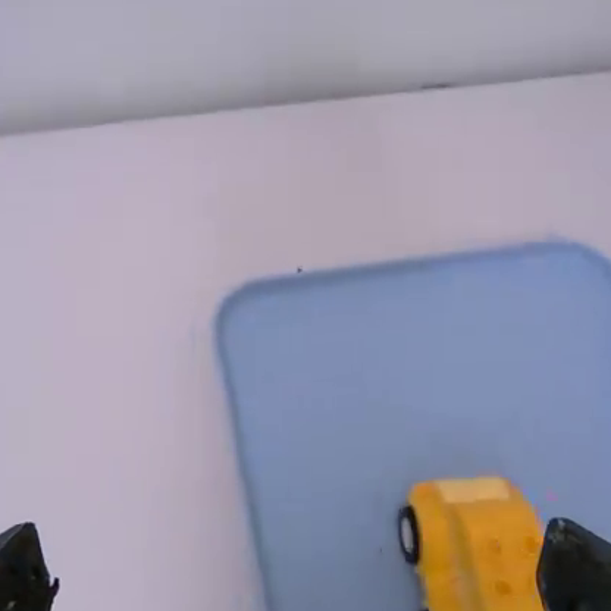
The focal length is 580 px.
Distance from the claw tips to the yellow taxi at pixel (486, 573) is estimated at 17 centimetres.
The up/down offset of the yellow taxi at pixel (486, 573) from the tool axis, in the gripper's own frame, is 11 centimetres down.
